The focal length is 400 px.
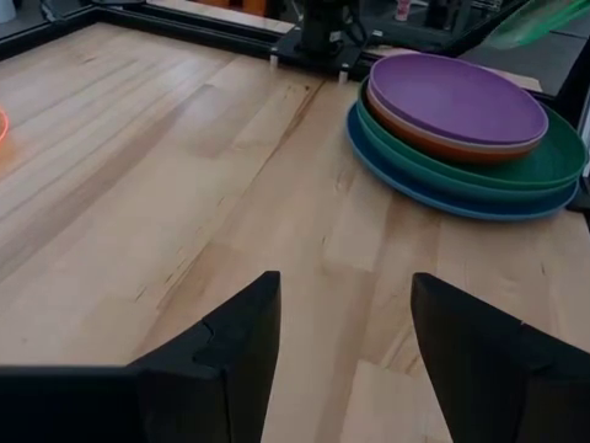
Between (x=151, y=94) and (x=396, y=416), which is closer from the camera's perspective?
(x=396, y=416)

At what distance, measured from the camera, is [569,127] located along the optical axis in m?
0.440

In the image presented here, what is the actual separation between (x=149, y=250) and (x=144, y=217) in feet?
0.132

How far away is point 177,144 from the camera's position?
431 millimetres

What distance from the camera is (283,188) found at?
39.1 centimetres

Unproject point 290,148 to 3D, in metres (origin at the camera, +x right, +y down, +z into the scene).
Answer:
(-0.004, -0.081, 0.446)

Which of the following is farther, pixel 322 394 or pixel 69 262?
pixel 69 262

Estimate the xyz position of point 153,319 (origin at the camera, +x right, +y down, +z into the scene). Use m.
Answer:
(-0.096, 0.066, 0.274)

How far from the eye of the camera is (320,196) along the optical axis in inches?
15.24

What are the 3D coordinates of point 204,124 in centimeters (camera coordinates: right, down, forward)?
(-10.3, -11.1, 46.6)

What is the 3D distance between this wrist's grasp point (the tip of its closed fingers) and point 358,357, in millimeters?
174

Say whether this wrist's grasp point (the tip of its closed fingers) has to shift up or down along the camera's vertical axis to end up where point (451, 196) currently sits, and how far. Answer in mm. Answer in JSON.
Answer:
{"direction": "up", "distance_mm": 44}

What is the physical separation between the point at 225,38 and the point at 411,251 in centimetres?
47.3

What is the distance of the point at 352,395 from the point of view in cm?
24.5

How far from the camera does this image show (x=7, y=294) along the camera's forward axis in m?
0.280

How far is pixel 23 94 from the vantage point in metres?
0.481

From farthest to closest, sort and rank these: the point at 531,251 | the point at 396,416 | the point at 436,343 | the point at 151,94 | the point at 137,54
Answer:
the point at 137,54 → the point at 151,94 → the point at 531,251 → the point at 396,416 → the point at 436,343

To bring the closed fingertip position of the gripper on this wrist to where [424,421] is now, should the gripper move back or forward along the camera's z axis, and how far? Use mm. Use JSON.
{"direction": "forward", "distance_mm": 128}

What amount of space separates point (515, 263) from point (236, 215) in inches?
9.92

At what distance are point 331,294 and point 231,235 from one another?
99 millimetres

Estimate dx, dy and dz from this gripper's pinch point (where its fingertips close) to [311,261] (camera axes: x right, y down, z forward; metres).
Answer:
(-0.002, 0.012, 0.216)

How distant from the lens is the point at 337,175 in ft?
1.364

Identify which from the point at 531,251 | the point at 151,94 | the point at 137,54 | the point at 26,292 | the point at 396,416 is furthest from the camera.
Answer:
the point at 137,54

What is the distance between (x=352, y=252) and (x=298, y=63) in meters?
0.367

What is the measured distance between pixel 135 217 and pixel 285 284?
0.473 ft

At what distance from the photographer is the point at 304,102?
1.725ft

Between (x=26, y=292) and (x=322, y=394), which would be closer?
(x=322, y=394)
